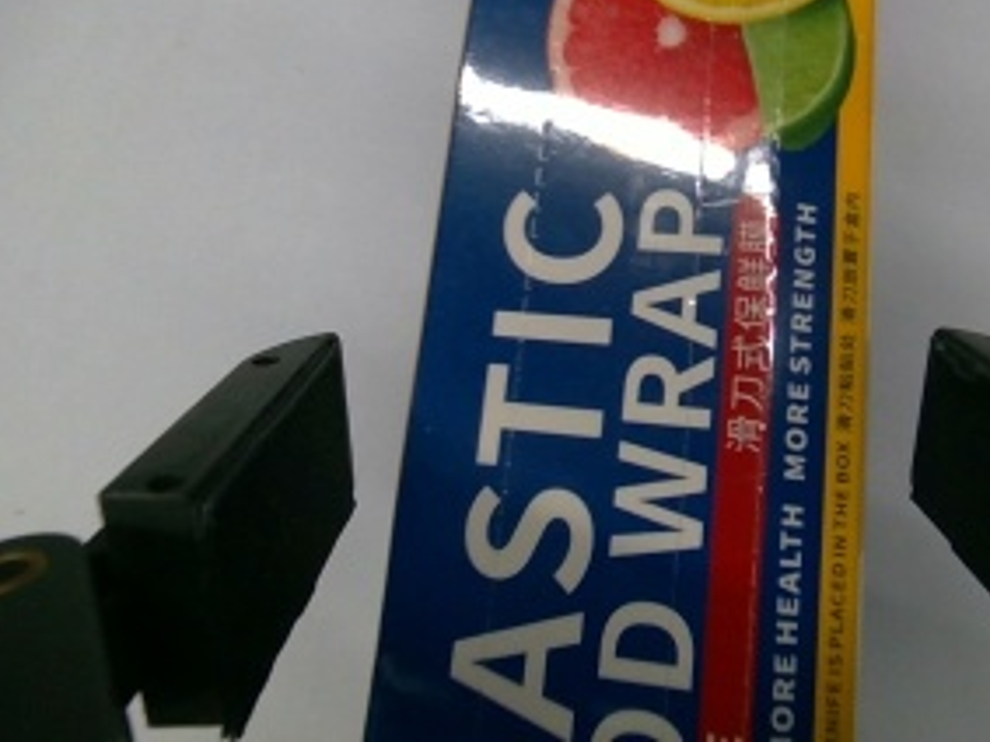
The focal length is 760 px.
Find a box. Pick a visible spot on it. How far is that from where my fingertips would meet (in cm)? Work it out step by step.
Where the fingertips would meet: at (629, 365), depth ≈ 11.2 cm
Box: at (627, 540), depth ≈ 8.4 cm
Forward = object depth − fingertip depth = 8.4 − 11.2 = -2.8 cm
Right of the fingertips ≈ -0.2 cm
Down from the fingertips ≈ 1.8 cm
Total distance = √(forward² + right² + down²) = √((-2.8)² + (-0.2)² + 1.8²) = 3.3 cm
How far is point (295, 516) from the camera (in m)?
0.078
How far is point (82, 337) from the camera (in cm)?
15.4
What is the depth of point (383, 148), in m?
0.159
